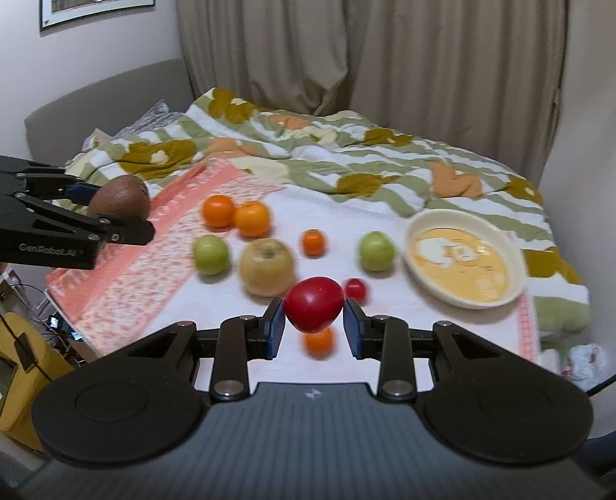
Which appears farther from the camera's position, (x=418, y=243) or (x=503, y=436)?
(x=418, y=243)

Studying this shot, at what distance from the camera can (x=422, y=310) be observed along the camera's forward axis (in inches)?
13.10

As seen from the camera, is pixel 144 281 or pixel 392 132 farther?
pixel 392 132

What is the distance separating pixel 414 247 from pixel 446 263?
55mm

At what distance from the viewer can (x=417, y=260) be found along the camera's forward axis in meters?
0.393

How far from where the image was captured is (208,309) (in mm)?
332

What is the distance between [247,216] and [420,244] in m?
0.264

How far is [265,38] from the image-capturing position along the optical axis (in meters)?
1.254

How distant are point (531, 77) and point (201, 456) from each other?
1634 millimetres

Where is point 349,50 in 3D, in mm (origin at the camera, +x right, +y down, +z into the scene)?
(194, -943, 1231)

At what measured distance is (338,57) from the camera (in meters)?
1.198

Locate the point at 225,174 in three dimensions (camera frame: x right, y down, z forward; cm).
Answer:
(-18.7, -13.5, 60.0)

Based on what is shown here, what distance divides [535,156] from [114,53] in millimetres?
2230

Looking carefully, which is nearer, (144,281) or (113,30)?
(144,281)

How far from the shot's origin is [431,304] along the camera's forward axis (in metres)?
0.339

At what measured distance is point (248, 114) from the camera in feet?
3.791

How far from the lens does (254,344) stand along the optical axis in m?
0.094

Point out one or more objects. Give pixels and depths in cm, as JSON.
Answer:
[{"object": "smooth red tomato", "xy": [313, 304], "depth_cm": 13.4}, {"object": "cream shallow bowl", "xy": [512, 265], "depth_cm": 36.2}, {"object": "bed", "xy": [385, 277], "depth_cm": 37.7}]
